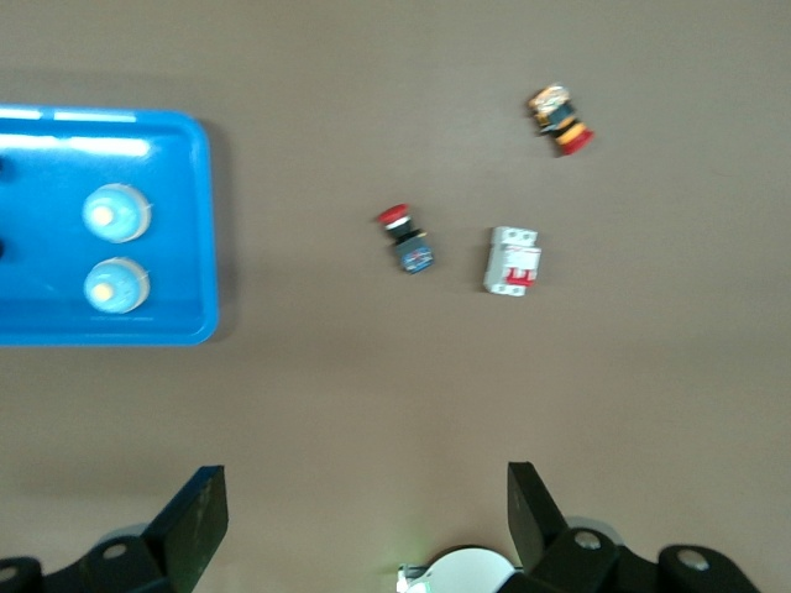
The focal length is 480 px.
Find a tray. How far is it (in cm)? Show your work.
Pixel: (62, 153)
Edge pixels: (109, 109), (109, 344)
Apparent span = 344 - 109 = 235 px
Physical span ≈ 26.4 cm
Depth = focal length * physical span / apparent span = 480 * 26.4 / 235 = 53.9 cm
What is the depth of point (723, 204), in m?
0.594
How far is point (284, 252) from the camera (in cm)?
57.9
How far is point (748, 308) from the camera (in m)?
0.629
